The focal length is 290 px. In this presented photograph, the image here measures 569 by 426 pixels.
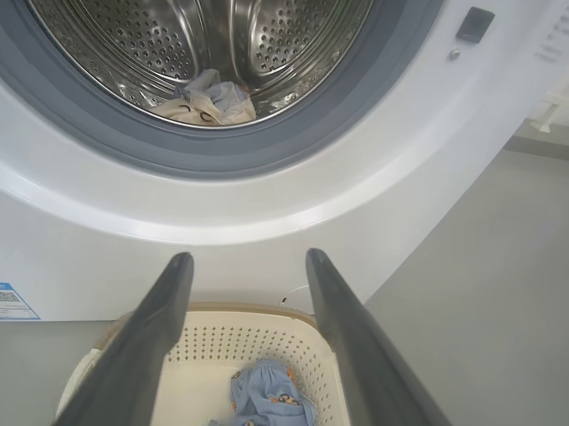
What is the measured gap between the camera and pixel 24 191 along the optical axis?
23.5 centimetres

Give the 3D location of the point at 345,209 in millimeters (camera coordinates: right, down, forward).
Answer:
(65, -3, 319)

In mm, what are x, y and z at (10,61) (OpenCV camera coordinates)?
(-188, -105, 180)

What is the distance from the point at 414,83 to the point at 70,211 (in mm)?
330

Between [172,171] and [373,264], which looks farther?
[373,264]

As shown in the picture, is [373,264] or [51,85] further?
[373,264]

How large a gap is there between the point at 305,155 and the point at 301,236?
98mm

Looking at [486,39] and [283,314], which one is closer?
[486,39]

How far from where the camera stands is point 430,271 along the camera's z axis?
83.8 centimetres

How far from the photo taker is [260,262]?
14.13 inches

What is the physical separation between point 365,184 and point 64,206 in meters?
0.299

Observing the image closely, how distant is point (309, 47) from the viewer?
0.555m

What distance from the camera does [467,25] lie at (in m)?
0.221

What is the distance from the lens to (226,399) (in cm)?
40.5

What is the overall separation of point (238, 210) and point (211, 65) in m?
0.367

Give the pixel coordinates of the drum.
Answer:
(146, 36)

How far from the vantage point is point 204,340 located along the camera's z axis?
38.5 cm

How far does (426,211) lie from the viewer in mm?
335
